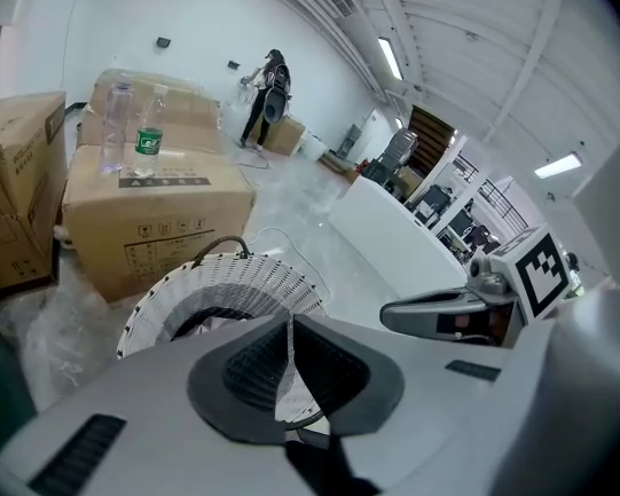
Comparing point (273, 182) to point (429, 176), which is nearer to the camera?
point (273, 182)

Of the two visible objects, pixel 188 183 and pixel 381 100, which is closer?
pixel 188 183

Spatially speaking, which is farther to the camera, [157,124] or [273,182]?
[273,182]

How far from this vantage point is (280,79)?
1.561m

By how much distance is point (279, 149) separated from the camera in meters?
2.688

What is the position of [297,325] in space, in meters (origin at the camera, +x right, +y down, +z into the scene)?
(-0.007, 0.048, 0.102)

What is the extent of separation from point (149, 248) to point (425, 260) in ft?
5.864

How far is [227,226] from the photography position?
1.818 feet

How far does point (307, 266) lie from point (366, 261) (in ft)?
2.462

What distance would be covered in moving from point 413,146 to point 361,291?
13.522ft

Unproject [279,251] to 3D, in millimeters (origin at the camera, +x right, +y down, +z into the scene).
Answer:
(-200, 24, 1105)

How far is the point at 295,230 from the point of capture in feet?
4.505

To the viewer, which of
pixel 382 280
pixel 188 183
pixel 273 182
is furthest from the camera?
pixel 273 182

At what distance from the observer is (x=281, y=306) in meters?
0.543

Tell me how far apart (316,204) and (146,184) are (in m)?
1.811

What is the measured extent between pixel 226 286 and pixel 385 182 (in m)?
3.965

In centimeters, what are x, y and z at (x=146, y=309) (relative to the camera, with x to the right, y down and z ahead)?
(-27.3, 11.4, 21.3)

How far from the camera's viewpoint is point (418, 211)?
3.088m

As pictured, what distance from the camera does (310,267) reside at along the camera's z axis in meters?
1.180

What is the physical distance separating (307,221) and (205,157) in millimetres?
1132

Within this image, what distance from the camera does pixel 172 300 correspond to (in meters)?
0.303

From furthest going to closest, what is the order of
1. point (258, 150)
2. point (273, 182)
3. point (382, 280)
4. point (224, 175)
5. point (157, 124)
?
1. point (258, 150)
2. point (273, 182)
3. point (382, 280)
4. point (224, 175)
5. point (157, 124)

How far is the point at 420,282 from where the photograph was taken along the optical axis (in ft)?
4.723
